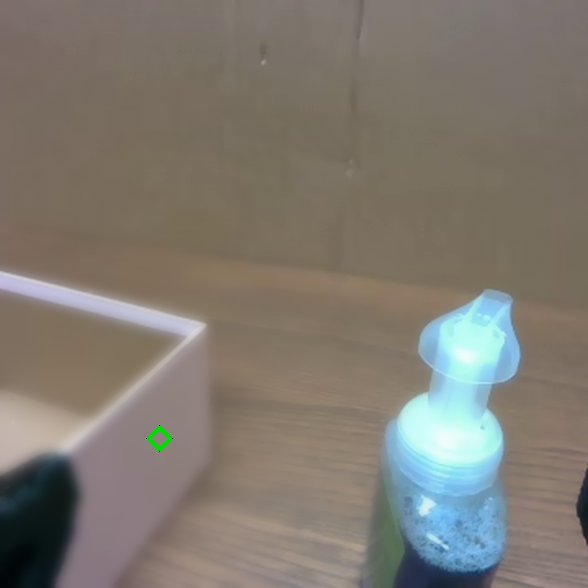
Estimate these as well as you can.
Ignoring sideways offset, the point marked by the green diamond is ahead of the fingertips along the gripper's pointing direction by 6 inches.
